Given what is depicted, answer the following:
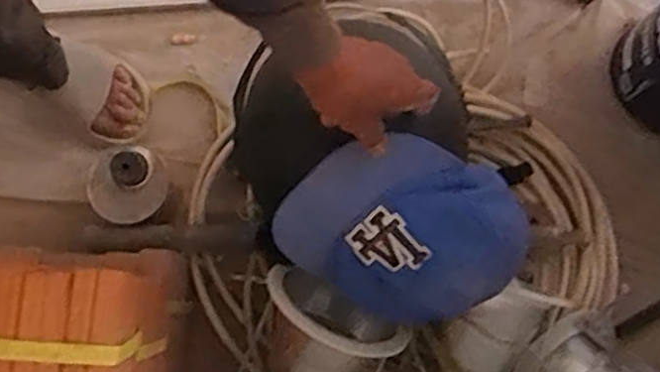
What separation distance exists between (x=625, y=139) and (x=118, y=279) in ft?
2.362

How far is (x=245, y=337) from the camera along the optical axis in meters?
0.863

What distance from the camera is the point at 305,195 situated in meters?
0.638

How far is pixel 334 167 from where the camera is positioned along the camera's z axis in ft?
2.045

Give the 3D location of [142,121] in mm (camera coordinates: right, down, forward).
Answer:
(-251, -86, 917)

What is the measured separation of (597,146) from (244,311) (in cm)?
52.8

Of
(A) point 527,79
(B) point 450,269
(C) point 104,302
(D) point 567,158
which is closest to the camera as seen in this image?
(C) point 104,302

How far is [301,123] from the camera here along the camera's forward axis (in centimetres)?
72.6

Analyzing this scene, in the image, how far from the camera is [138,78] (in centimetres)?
93.3

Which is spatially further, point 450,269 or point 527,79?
point 527,79

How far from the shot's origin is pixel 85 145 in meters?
0.930

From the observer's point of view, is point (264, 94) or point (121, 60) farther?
point (121, 60)

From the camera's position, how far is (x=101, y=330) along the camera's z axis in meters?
0.537

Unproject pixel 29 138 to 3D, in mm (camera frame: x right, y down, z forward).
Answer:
(-411, -65, 934)

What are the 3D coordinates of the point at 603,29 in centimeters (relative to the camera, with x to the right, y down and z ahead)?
(37.4, -21.5, 95.6)

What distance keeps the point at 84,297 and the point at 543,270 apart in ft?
1.798

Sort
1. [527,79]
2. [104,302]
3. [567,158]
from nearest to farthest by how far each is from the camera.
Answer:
[104,302] → [567,158] → [527,79]

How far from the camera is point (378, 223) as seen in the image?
63.8 cm

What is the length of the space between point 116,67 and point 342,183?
17.29 inches

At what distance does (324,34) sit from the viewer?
1.491 ft

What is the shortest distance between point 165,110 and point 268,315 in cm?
31.4

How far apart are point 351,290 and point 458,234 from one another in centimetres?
11.5

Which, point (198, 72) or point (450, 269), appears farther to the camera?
point (198, 72)
